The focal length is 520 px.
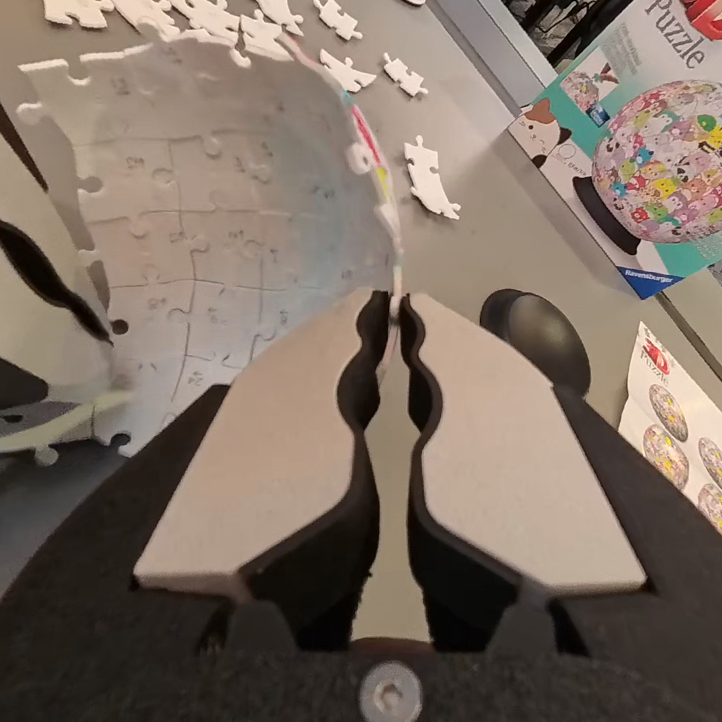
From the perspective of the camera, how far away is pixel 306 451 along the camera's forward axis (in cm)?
8.2

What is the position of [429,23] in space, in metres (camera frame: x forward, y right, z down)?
(0.433, 0.061, -0.295)

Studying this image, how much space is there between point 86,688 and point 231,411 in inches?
1.66

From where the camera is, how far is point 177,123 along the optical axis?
16.1cm

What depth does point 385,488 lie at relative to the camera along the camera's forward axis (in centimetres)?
21.9

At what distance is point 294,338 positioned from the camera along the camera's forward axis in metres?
0.107

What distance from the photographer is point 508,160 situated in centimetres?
40.7

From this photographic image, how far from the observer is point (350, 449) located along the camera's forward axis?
82 mm

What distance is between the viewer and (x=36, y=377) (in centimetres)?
11.5

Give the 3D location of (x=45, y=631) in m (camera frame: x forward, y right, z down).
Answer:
(0.061, -0.035, 0.030)

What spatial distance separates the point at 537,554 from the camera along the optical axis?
6.6cm

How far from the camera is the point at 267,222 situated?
0.178 meters

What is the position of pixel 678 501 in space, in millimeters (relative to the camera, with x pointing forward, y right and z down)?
(71, 45, 20)
